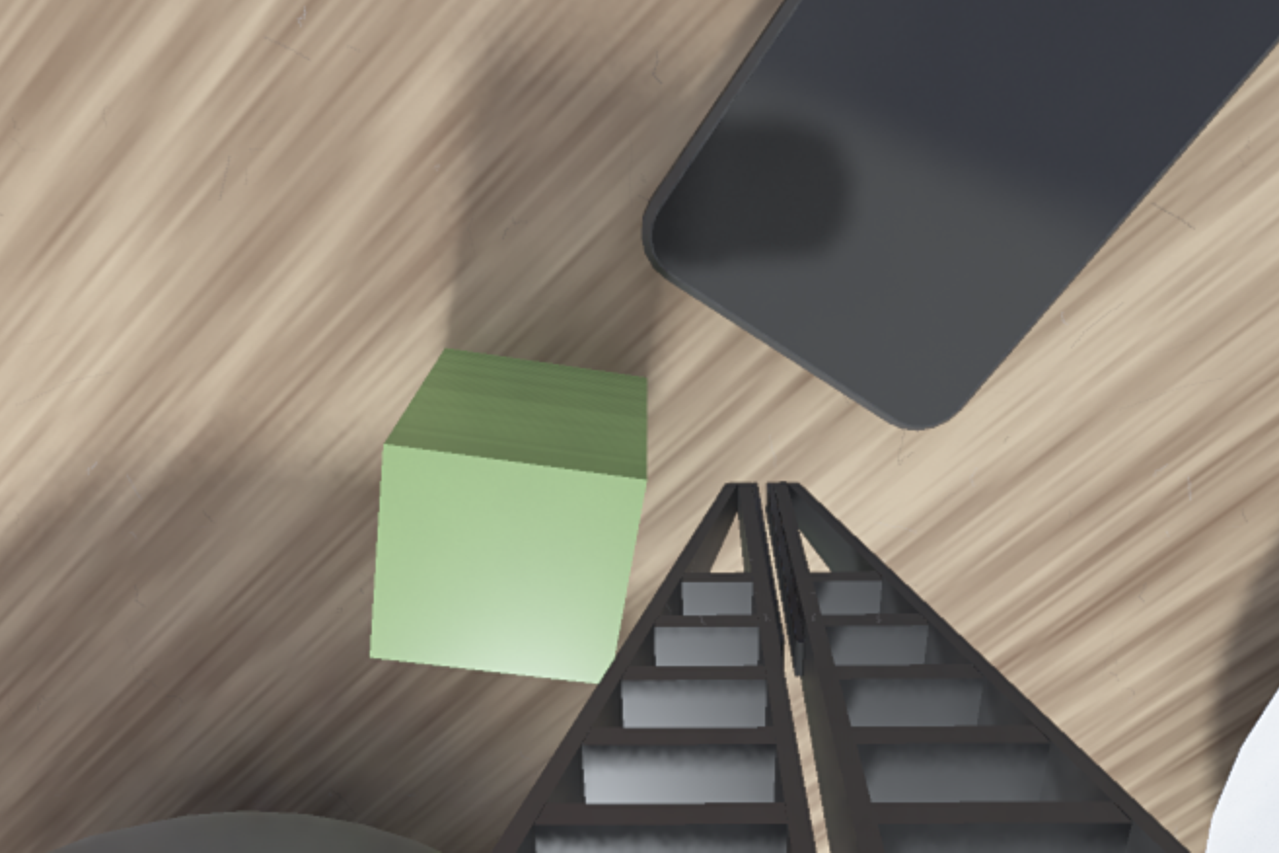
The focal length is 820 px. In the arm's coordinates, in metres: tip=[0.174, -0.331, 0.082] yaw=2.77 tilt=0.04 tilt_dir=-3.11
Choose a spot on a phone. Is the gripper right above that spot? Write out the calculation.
Phone: at (999, 74)
Where the gripper would land: (718, 323)
Error right in the picture ≈ 0.050 m
Error up in the picture ≈ 0.048 m
Picture right, in the arm's axes = (cos(yaw), sin(yaw)) = (cos(2.77), sin(2.77)) = (-0.932, 0.363)
Picture up, in the arm's axes = (-sin(yaw), cos(yaw)) = (-0.363, -0.932)
Move = error right × picture right + error up × picture up = 0.050 × (-0.932, 0.363) + 0.048 × (-0.363, -0.932) = (-0.064, -0.027) m
New position = tip + move = (0.174, -0.331) + (-0.064, -0.027) = (0.110, -0.358) m
Length of the move = √((-0.064)² + (-0.027)²) = 0.069 m
Lined up (within 0.02 m)? 0.069 ≥ 0.02, so no
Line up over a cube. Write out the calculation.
Cube: at (511, 517)
Where the gripper would land: (718, 323)
Error right in the picture ≈ -0.037 m
Error up in the picture ≈ -0.018 m
Picture right, in the arm's axes = (cos(yaw), sin(yaw)) = (cos(2.77), sin(2.77)) = (-0.932, 0.363)
Picture up, in the arm's axes = (-sin(yaw), cos(yaw)) = (-0.363, -0.932)
Move = error right × picture right + error up × picture up = -0.037 × (-0.932, 0.363) + (-0.018) × (-0.363, -0.932) = (0.041, 0.003) m
New position = tip + move = (0.174, -0.331) + (0.041, 0.003) = (0.215, -0.328) m
Length of the move = √(0.041² + 0.003²) = 0.041 m
Lined up to begin with (within 0.02 m)? 0.041 ≥ 0.02, so no
